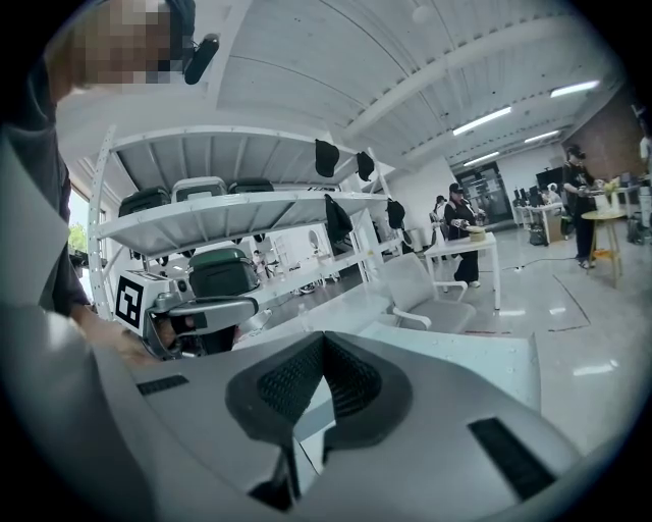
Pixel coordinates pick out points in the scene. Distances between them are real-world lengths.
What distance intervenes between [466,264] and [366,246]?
61.64 inches

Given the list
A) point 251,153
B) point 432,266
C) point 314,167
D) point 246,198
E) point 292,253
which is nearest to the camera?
point 246,198

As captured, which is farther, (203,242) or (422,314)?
(422,314)

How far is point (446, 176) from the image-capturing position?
11.538 feet

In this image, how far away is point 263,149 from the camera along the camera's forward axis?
0.848m

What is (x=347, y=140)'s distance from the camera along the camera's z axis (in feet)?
6.964

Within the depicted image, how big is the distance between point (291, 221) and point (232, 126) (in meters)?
0.836

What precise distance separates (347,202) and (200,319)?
3.657 ft

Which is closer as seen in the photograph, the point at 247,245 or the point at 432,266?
the point at 432,266

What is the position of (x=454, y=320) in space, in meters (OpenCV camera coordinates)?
(0.844, 0.420, 0.807)

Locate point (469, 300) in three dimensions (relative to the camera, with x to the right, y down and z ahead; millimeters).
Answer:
(1857, 564, 1559)

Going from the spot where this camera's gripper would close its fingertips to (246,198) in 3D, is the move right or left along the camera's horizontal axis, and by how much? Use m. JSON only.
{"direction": "left", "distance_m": 0.348}

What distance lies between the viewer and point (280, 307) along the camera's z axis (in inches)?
124.98

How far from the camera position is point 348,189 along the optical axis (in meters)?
1.792

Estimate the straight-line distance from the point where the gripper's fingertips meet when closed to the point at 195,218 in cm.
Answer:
83.2

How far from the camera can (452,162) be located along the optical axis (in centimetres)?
372.6

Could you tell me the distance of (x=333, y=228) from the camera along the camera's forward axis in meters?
0.831

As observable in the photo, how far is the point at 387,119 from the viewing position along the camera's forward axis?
6.475ft

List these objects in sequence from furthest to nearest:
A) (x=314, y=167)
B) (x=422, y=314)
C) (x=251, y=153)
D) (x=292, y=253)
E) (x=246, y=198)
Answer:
1. (x=292, y=253)
2. (x=314, y=167)
3. (x=422, y=314)
4. (x=251, y=153)
5. (x=246, y=198)

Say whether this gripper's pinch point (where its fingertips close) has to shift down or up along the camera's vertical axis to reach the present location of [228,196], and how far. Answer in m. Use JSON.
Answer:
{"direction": "up", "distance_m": 0.309}

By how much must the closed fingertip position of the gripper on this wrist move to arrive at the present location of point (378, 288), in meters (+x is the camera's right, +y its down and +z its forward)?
(0.518, 0.256, 1.381)

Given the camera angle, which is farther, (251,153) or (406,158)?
(406,158)

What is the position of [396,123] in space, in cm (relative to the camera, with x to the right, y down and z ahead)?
(123.0, -237.5, 208.9)

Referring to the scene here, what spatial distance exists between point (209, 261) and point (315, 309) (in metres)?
0.979

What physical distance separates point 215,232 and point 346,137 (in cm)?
238.7

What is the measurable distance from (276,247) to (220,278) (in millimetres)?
4569

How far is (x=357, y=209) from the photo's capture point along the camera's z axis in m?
1.537
